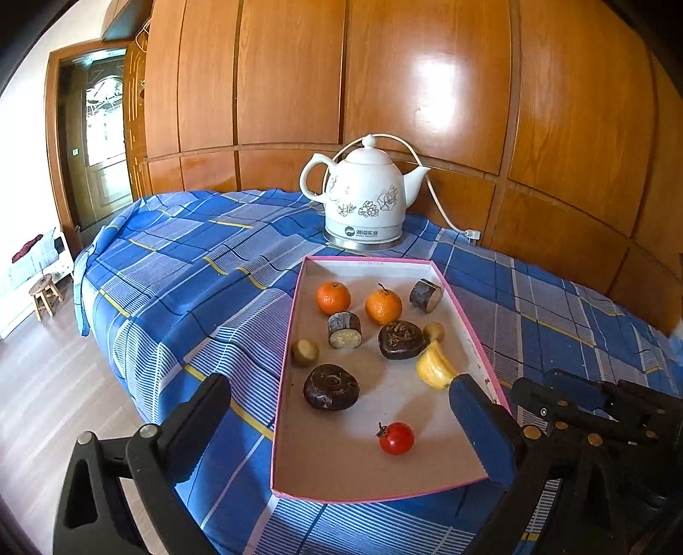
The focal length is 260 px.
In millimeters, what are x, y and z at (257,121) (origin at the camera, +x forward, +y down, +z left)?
(603, -505, 234)

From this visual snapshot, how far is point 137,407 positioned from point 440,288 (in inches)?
16.47

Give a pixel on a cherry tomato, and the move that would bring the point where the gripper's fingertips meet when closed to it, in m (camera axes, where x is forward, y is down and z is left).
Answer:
[396, 438], offset (0.032, 0.064, -0.040)

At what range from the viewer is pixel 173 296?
30.5 cm

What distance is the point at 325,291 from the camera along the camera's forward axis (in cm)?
28.6

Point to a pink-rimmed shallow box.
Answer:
[306, 445]

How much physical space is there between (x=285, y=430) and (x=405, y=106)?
59.6cm

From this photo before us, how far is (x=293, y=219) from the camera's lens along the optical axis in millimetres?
511

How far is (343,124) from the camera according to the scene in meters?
0.523

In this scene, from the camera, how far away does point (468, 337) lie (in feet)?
0.817

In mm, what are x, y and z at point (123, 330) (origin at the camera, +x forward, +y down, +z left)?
(253, 42, 279)

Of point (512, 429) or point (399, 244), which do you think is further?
point (399, 244)

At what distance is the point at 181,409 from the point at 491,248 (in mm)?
610

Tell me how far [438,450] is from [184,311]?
31.0cm

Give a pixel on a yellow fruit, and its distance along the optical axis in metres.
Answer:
(434,366), 0.213 metres

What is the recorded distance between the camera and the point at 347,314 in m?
0.254

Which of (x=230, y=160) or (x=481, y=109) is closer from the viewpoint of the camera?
(x=481, y=109)

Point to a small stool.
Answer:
[42,293]

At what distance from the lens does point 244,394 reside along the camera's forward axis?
208 millimetres

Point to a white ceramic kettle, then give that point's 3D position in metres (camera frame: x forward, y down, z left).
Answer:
(363, 197), at (0.392, -0.159, -0.038)

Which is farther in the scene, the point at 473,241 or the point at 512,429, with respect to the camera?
the point at 473,241

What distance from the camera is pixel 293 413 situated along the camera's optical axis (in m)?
0.197
